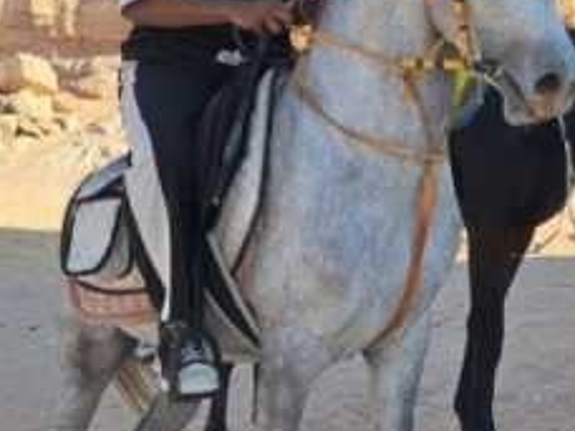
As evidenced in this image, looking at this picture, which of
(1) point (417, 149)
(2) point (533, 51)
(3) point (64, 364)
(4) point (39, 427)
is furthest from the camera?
(4) point (39, 427)

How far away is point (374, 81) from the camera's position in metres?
3.30

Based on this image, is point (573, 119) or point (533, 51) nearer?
point (533, 51)

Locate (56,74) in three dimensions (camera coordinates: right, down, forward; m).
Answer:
(-6.91, -4.32, 37.05)

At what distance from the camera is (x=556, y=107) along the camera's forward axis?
110 inches

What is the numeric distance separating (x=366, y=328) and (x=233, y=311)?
44 cm

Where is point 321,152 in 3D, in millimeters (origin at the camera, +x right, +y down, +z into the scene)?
(97, -178, 3325)

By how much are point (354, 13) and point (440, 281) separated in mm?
813

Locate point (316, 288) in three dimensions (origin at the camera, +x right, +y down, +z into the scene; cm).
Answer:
(8, 20, 327)

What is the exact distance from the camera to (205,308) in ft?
11.7

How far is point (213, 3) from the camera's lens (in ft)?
11.1

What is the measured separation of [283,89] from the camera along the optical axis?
11.6 ft

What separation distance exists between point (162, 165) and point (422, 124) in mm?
766

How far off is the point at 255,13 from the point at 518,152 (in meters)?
2.33

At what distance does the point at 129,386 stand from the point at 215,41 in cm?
151

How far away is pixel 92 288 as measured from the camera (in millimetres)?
4130

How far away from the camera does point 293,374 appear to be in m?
3.34

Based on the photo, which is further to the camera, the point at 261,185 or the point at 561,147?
the point at 561,147

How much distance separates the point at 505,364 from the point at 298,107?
5.63m

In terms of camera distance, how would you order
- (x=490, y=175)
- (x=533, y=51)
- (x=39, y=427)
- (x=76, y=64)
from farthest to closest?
(x=76, y=64), (x=39, y=427), (x=490, y=175), (x=533, y=51)

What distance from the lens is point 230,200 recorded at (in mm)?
3472

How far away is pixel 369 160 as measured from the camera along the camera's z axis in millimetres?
3284

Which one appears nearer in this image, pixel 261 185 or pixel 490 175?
pixel 261 185
